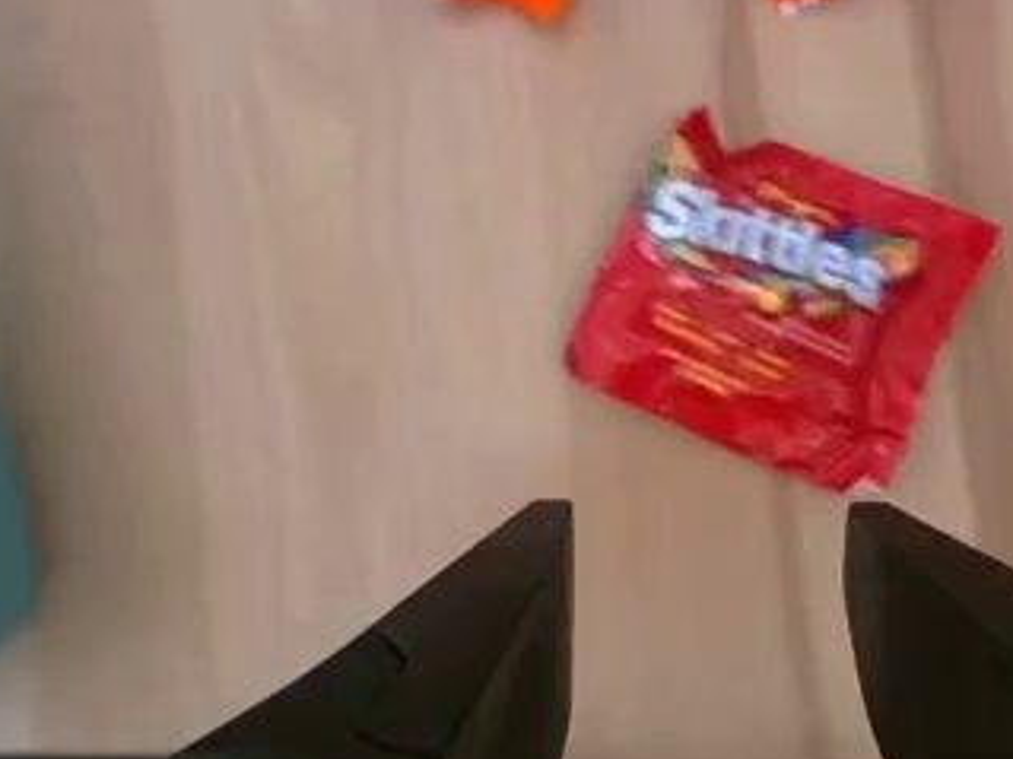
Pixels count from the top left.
Hit the red pack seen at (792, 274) from its left side, as seen in the image: would it move toward the picture's middle? Format: JSON
=> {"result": "no"}
Would a gripper entering from the left border of the photo reach the red pack sooner than one entering from the right border? Format: JSON
=> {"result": "no"}
